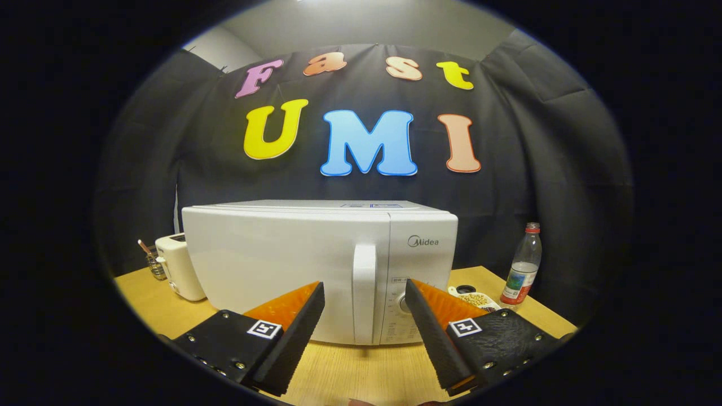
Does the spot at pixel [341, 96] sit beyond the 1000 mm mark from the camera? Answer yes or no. No.
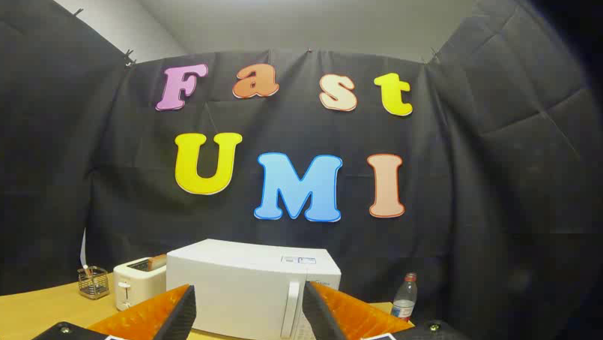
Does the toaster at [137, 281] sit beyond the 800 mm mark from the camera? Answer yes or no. No.
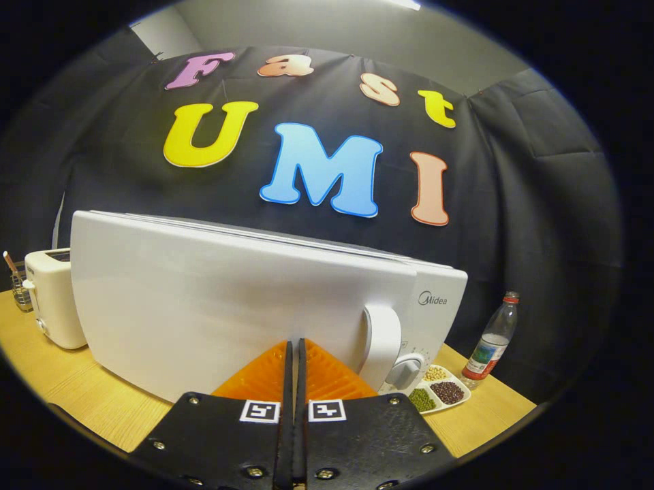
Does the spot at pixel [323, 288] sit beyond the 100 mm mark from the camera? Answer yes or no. Yes.
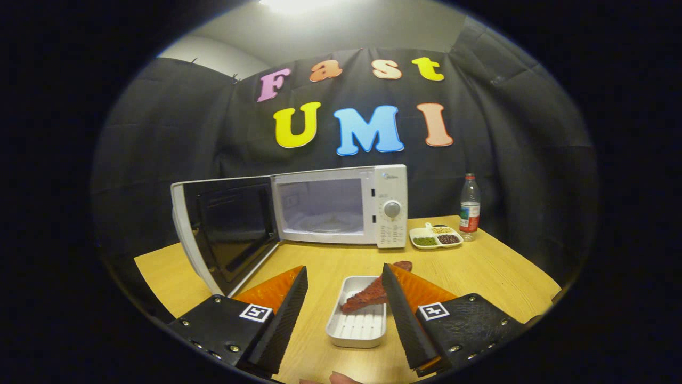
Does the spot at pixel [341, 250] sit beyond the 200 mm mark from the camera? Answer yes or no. Yes.
